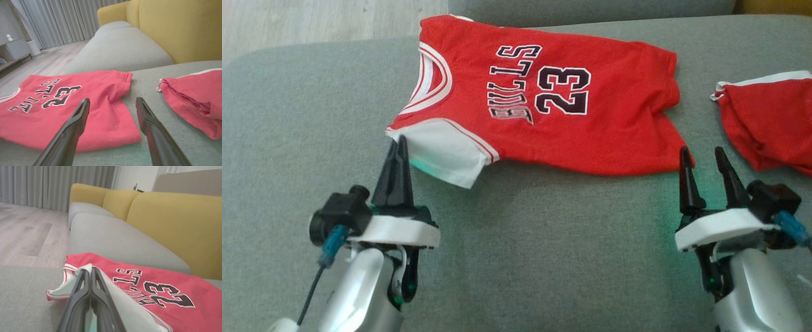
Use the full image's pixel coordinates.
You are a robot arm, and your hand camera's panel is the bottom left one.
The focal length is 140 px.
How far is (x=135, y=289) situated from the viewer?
31.6cm

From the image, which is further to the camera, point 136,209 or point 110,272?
point 136,209

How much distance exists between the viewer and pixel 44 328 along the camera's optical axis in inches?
6.93

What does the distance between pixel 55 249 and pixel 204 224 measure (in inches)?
44.44

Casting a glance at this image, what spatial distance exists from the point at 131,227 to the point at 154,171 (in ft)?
3.38

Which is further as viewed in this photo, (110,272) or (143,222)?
(143,222)

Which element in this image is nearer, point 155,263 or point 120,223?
point 155,263

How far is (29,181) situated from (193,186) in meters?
3.09

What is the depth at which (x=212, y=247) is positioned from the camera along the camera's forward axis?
70.6cm

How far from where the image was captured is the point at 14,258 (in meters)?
0.97

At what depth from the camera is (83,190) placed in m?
2.57

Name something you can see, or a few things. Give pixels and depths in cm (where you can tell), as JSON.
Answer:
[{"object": "jersey", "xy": [178, 300], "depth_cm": 30.0}, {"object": "white sleeve", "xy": [137, 323]}]

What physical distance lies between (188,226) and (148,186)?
123.8 cm

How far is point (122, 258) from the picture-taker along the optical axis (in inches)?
23.16

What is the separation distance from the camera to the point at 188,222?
0.86 meters

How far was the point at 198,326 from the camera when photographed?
0.24 metres

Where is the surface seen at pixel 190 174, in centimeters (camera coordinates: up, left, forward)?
(63.2, -66.6, 131.8)

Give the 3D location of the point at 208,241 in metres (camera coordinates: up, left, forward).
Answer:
(0.035, -0.455, 0.730)
